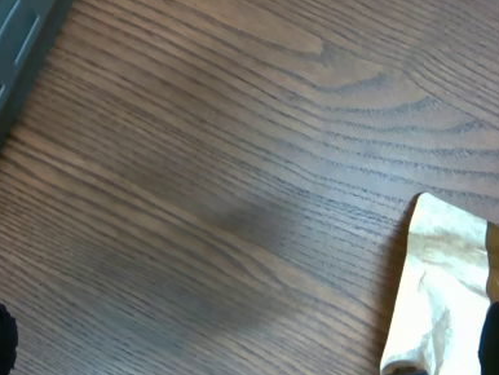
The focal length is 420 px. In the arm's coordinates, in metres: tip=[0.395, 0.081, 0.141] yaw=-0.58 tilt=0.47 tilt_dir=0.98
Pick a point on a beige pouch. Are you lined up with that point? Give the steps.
Beige pouch: at (475, 267)
Going straight down, the gripper lands at: (236, 242)
Offset right in the image ~ 0.129 m
Offset up in the image ~ -0.010 m
Image right, in the arm's axes = (cos(yaw), sin(yaw)) = (cos(-0.58), sin(-0.58)) = (0.836, -0.548)
Image up, in the arm's axes = (-sin(yaw), cos(yaw)) = (0.548, 0.836)
Move = offset right * image right + offset up * image up = 0.129 * (0.836, -0.548) + (-0.010) * (0.548, 0.836) = (0.102, -0.079) m
New position = tip + move = (0.395, 0.081) + (0.102, -0.079) = (0.497, 0.002) m
Length of the move = sqrt(0.102**2 + (-0.079)**2) = 0.129 m
Lined up (within 0.02 m)? 0.129 >= 0.02, so no
